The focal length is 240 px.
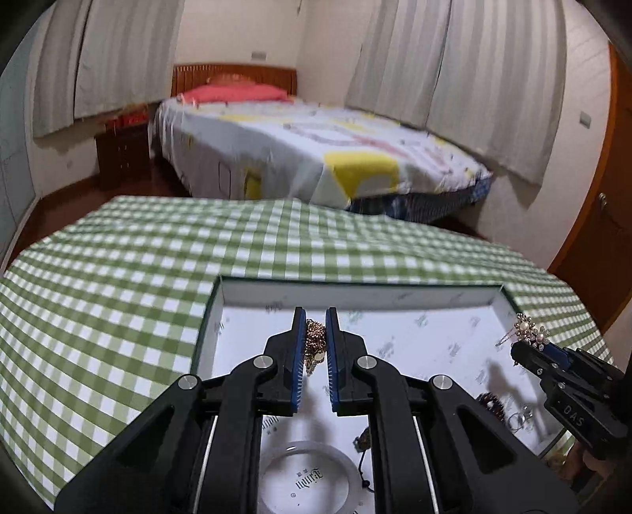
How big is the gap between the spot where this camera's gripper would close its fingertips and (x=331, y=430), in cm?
8.8

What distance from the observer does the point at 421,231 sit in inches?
17.15

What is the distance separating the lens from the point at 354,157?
0.451 m

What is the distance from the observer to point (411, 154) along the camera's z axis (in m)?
0.747

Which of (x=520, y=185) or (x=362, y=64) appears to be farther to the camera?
(x=362, y=64)

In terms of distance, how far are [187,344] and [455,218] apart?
5.946 ft

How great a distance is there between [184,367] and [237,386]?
13.3 centimetres

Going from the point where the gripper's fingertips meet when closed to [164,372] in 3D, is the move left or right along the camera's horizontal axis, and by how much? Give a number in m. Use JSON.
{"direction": "left", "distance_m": 0.118}

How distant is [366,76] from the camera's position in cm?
157.0

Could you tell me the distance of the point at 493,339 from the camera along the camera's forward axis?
8.54 inches

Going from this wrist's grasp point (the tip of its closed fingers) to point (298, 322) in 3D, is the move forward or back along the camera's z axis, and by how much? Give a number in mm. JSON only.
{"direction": "back", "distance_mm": 27}

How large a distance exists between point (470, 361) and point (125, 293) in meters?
0.360

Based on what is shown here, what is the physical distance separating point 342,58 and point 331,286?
2.442 m

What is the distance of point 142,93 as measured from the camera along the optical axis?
1.286 meters

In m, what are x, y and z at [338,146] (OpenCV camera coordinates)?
(0.049, -0.239, 0.497)

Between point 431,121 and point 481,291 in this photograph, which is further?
point 431,121

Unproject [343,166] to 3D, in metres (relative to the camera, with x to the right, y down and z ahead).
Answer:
(0.049, -0.161, 0.422)

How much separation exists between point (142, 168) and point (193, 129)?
1058mm

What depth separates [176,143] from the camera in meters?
1.096

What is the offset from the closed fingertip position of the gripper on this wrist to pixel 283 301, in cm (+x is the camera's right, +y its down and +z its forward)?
(-3.0, 0.7, 8.5)

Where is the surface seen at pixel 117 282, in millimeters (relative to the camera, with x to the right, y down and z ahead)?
(-219, 30, 201)

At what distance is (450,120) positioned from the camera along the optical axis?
1268mm

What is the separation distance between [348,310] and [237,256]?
0.449 ft

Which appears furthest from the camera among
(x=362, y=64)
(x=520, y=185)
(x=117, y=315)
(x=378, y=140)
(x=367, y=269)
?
(x=362, y=64)

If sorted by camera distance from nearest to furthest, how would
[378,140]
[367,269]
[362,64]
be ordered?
[367,269] → [378,140] → [362,64]

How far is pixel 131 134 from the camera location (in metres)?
1.254

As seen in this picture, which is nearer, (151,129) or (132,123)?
(132,123)
